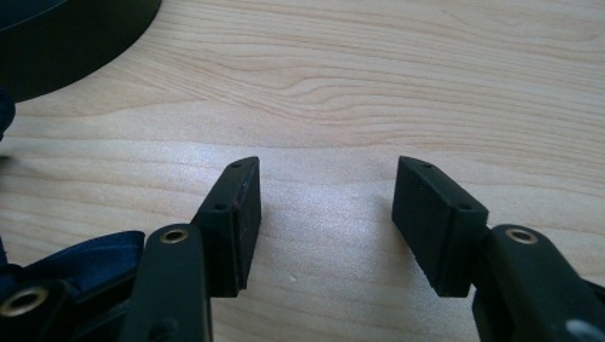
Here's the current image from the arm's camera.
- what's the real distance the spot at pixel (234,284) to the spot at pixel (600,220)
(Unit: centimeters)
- My estimate is 12.6 cm.
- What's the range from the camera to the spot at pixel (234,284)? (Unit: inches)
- Roughly 2.8 in.
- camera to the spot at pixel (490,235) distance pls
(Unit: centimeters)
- The spot at pixel (490,235) sits about 6.5 cm away.
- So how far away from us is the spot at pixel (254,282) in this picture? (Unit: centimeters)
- The camera is 9.8 cm from the spot at pixel (254,282).
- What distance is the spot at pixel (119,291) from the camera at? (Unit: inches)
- Close to 2.4 in.
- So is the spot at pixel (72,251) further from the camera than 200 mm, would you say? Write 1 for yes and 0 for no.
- 0
